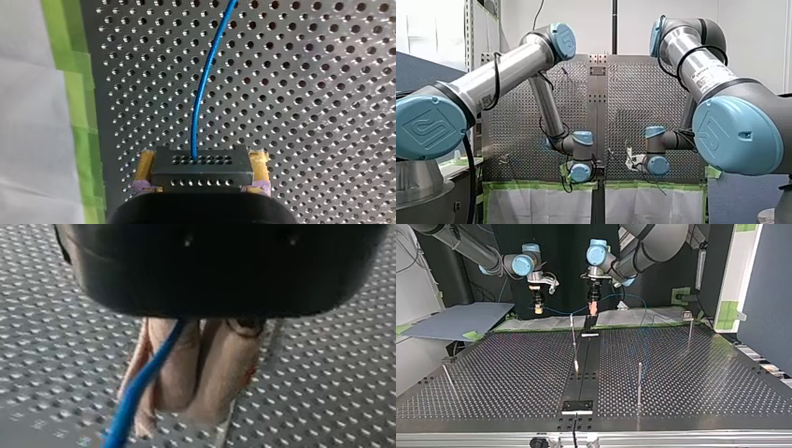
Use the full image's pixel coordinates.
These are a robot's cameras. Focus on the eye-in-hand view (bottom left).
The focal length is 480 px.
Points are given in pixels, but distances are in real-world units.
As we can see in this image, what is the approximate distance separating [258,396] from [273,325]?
0.109 metres

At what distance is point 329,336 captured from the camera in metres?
0.506

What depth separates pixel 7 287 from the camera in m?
0.506

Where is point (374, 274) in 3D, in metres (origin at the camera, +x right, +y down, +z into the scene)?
(0.216, -0.075, 0.617)

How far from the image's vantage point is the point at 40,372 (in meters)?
0.414

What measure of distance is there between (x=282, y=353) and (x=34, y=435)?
0.799ft

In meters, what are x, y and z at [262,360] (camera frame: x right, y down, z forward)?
(0.061, 0.024, 0.462)

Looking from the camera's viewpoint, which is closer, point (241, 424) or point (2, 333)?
point (241, 424)

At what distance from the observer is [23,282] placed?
1.696 feet

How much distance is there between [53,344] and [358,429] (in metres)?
0.278

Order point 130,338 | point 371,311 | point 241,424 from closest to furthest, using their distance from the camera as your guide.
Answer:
point 241,424 < point 130,338 < point 371,311

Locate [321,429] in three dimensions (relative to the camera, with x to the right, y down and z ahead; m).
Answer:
(0.102, 0.078, 0.406)

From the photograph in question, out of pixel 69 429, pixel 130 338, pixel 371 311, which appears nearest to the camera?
pixel 69 429

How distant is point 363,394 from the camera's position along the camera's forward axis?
1.452ft

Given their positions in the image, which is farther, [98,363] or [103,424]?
[98,363]

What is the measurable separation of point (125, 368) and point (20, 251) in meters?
0.235

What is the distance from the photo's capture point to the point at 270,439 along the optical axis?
15.23 inches

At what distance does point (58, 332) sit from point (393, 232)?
507 mm

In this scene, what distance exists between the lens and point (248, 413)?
0.406 metres

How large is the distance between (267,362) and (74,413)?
0.186m

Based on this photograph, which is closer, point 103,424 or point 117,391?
point 103,424

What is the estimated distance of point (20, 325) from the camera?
1.509ft

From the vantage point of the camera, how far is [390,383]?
45.9 centimetres
